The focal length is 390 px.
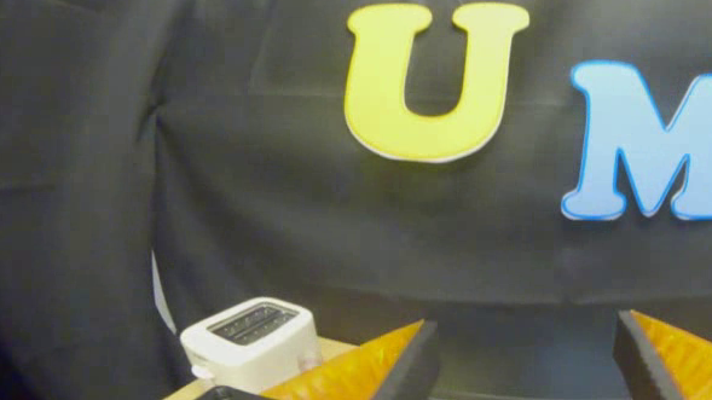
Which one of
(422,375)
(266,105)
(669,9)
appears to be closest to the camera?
(422,375)

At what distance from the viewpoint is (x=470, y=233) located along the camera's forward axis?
0.651m

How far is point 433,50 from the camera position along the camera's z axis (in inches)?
25.78

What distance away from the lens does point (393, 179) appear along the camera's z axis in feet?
2.276

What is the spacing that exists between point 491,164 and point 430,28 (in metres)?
0.314

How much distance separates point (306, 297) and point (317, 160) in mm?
322

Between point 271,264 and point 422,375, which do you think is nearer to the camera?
point 422,375

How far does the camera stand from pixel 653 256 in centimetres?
52.6

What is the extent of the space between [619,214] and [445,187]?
314 mm

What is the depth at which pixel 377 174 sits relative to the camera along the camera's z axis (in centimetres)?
70.4

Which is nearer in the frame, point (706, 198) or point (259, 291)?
point (706, 198)

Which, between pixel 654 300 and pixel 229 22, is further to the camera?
pixel 229 22

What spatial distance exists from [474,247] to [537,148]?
0.226 metres

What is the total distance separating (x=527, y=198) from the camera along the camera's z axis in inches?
23.98

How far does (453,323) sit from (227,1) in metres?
0.947

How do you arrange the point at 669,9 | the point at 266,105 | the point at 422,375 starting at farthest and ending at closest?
the point at 266,105
the point at 669,9
the point at 422,375

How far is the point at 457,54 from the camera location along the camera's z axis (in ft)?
2.095

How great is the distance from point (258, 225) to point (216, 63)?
0.419 metres

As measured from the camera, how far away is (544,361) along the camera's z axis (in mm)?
619

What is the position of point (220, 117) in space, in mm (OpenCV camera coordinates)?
(-320, -188, 826)

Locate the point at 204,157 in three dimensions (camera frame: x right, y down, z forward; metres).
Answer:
(-0.361, -0.093, 0.851)

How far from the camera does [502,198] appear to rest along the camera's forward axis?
626 millimetres

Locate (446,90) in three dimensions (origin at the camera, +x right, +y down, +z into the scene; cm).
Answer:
(15.6, -22.5, 65.8)
